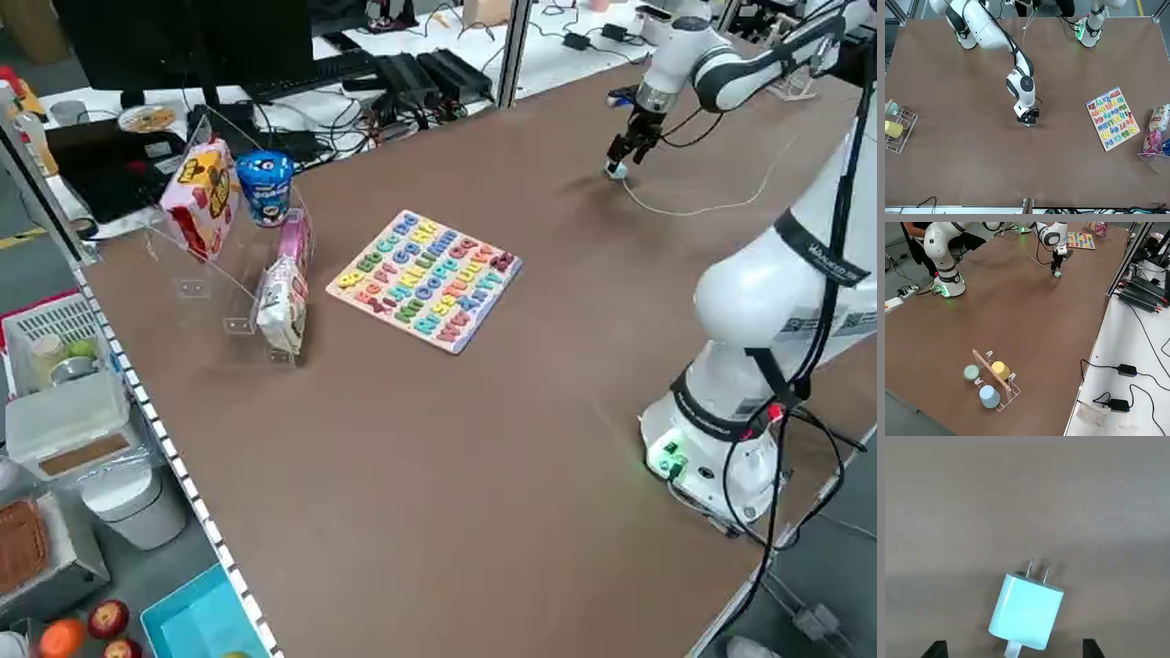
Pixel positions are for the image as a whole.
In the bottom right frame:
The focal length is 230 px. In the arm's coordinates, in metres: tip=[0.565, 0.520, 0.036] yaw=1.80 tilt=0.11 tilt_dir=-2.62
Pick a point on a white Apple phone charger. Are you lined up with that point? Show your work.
White Apple phone charger: pixel (1026, 612)
Where the gripper would land: (1017, 641)
Error right in the image ~ 0.007 m
Error up in the image ~ 0.020 m
Image right, in the arm's axes = (cos(yaw), sin(yaw)) = (cos(1.80), sin(1.80)) = (-0.227, 0.974)
Image up, in the arm's axes = (-sin(yaw), cos(yaw)) = (-0.974, -0.227)
Move = error right * image right + error up * image up = 0.007 * (-0.227, 0.974) + 0.020 * (-0.974, -0.227) = (-0.021, 0.002) m
Goal = tip + move = (0.565, 0.520) + (-0.021, 0.002) = (0.544, 0.522) m
Length of the move = sqrt((-0.021)**2 + 0.002**2) = 0.021 m
Lined up (within 0.02 m)? 0.021 >= 0.02, so no
